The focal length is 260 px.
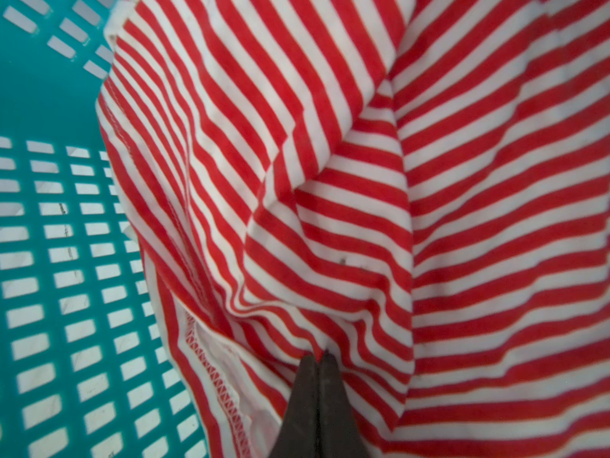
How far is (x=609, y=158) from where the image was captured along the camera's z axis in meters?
0.07

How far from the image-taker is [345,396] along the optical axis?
0.07 m

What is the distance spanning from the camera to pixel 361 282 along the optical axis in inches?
3.42

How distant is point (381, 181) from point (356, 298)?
37 mm

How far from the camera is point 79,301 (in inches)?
4.35

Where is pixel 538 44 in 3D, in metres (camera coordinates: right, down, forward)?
(0.064, -0.047, 0.066)

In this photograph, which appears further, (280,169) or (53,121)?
(53,121)

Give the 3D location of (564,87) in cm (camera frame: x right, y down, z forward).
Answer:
(7.3, -3.7, 6.7)

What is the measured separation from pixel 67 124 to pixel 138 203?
62 millimetres

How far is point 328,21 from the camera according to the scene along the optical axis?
0.06 m

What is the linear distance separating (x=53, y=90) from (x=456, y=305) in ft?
0.65

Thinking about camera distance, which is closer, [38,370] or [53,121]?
[38,370]

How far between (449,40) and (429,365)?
99 millimetres

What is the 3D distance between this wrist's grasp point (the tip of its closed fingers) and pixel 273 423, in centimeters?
2.7

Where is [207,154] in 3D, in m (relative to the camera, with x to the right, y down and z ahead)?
(-0.033, -0.024, 0.087)

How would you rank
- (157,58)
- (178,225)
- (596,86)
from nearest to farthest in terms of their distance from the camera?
(596,86)
(157,58)
(178,225)

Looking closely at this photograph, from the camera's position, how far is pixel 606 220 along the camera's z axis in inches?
2.75

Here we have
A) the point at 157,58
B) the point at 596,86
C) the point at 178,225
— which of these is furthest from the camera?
the point at 178,225

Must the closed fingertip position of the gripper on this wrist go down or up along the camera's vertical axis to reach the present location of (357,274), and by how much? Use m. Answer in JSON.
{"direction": "up", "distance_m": 0.033}

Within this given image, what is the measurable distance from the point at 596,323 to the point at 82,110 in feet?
0.75

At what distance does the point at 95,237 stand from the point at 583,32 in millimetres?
189

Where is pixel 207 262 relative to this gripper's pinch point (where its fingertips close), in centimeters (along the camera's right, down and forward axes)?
(-3.9, -3.6, 0.3)

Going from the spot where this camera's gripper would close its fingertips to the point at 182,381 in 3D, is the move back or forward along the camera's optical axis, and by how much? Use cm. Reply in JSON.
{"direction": "forward", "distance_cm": 2.5}

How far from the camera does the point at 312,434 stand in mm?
63

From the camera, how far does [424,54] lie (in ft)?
0.23

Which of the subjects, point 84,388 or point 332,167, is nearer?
point 332,167

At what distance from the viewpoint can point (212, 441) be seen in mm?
108
